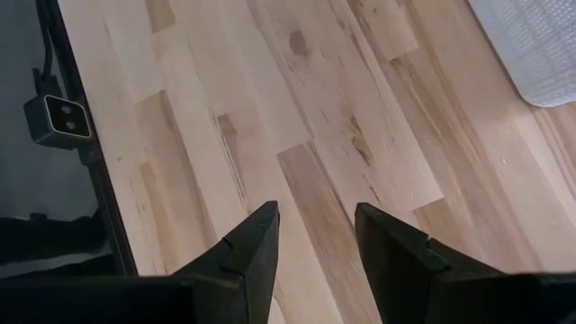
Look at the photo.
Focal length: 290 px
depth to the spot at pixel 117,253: 31.3 centimetres
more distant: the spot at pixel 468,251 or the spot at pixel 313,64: The spot at pixel 313,64
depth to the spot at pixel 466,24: 28.6 centimetres
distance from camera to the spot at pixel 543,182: 26.0 centimetres
